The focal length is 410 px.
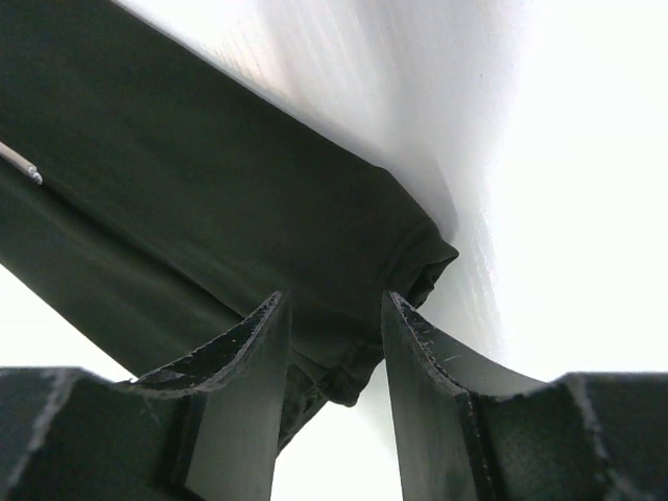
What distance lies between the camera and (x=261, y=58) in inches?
6.94

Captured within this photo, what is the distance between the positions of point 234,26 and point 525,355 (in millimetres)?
187

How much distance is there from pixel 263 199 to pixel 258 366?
0.123 m

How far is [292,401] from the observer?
238mm

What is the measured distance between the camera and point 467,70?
14.3 centimetres

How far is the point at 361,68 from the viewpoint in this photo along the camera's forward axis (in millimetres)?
158

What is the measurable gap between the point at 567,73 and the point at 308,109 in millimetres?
98

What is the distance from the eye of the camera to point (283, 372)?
0.126 m

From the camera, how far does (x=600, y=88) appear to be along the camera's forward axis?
12.8cm

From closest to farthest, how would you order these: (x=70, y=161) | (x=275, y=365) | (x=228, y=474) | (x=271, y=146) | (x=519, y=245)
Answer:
(x=228, y=474) < (x=275, y=365) < (x=519, y=245) < (x=271, y=146) < (x=70, y=161)

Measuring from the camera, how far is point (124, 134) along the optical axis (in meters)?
0.228

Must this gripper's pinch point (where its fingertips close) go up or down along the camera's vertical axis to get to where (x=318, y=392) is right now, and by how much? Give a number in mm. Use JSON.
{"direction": "down", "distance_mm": 65}

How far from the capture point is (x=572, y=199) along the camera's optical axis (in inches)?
5.67

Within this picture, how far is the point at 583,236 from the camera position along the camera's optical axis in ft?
0.482

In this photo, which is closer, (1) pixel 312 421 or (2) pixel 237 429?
(2) pixel 237 429

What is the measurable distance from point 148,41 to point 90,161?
8.5 centimetres

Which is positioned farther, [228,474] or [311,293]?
[311,293]

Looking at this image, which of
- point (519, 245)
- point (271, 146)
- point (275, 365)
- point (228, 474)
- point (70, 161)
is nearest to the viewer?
point (228, 474)

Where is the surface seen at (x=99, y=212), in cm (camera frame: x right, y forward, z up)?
(-14.9, 25.8, 2.0)

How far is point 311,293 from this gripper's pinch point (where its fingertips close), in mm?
58

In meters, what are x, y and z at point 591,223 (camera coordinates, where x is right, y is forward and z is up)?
(0.091, 0.144, 0.007)

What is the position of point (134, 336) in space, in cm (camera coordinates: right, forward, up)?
(-14.5, 29.4, -6.7)

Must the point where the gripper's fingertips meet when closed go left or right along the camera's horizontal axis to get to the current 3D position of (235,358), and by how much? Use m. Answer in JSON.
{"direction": "left", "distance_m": 0.019}

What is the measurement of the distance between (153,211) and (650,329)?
0.243 meters

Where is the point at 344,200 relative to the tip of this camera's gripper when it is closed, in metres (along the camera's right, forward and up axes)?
(0.006, 0.035, 0.037)

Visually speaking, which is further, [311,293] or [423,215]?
[311,293]

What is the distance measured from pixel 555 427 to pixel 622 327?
145 millimetres
